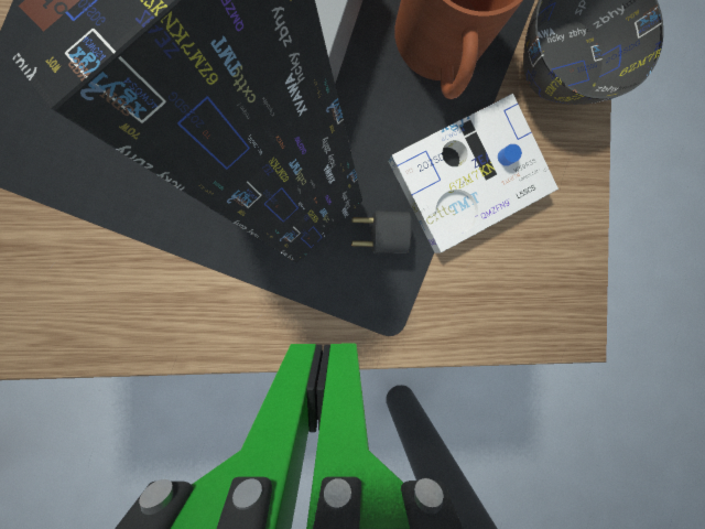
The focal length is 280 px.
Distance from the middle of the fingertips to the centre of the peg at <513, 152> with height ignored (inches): 8
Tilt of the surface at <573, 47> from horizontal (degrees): 0
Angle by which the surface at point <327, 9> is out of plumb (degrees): 90
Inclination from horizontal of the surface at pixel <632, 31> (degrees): 67
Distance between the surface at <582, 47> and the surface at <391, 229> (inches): 9
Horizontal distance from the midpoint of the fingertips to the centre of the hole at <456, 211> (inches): 5
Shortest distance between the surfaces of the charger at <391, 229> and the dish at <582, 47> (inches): 6
